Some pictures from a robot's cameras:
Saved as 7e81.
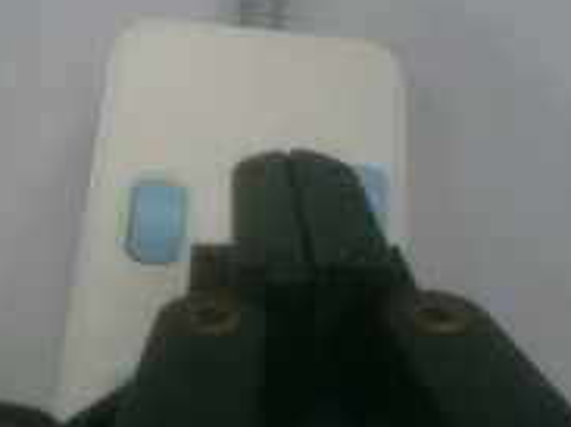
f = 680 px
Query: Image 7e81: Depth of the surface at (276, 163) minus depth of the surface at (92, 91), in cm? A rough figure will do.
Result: Roughly -5 cm
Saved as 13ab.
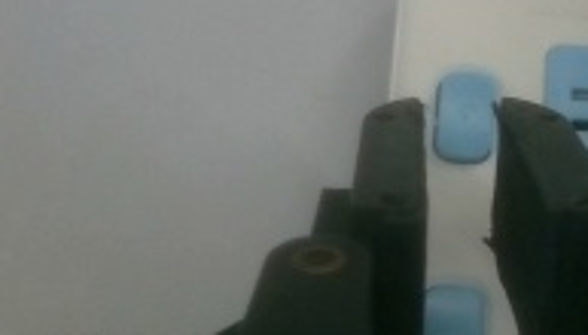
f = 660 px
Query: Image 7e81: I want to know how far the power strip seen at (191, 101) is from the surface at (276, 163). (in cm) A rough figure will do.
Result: Roughly 4 cm
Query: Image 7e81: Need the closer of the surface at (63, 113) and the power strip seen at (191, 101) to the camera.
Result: The power strip seen at (191, 101)
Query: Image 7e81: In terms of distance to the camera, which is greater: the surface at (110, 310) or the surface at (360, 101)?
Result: The surface at (360, 101)
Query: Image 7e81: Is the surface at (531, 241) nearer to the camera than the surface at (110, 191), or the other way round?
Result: The surface at (110, 191)
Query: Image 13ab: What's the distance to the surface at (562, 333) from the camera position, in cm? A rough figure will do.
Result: Roughly 7 cm
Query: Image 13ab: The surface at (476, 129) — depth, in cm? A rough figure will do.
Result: Roughly 13 cm
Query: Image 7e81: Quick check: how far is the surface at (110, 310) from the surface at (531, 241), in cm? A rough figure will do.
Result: Roughly 11 cm
